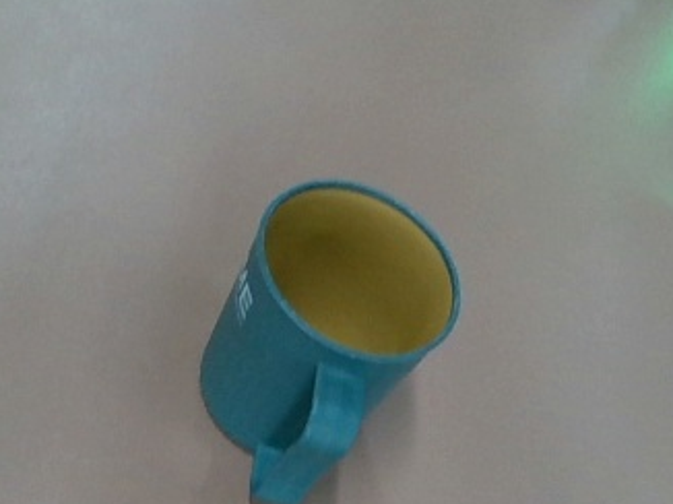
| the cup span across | 7.0 cm |
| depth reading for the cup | 26.8 cm |
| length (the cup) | 11.8 cm |
